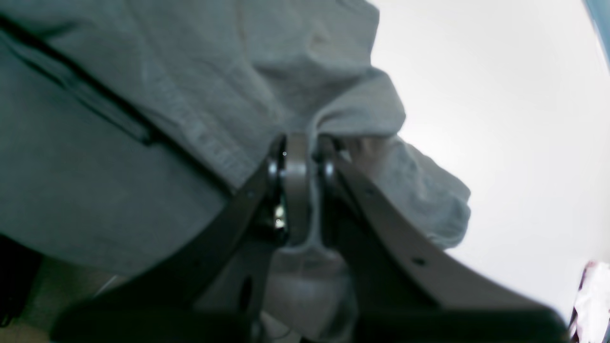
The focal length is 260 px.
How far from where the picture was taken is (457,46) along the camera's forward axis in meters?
0.250

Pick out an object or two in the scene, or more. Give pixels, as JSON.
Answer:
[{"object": "T-shirt", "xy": [143, 95]}]

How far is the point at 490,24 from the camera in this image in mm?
271

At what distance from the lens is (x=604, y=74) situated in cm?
47.3

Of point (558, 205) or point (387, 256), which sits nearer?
point (387, 256)

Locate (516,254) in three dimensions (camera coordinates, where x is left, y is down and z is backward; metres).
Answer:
(-0.296, 0.115, -0.363)

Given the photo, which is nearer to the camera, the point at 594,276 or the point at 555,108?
the point at 555,108

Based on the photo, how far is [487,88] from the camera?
28.1cm

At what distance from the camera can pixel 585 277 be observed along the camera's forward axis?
0.545 m

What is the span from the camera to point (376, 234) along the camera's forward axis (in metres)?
0.064

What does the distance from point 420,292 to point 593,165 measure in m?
0.692

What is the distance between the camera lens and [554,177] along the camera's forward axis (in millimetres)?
400

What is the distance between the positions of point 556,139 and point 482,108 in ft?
0.718

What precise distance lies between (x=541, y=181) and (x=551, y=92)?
0.127m

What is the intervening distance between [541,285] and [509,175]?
0.811 feet

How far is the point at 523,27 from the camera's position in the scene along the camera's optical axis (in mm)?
305

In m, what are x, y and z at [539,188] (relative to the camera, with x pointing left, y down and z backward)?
(-0.338, 0.024, -0.375)

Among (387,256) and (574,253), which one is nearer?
(387,256)
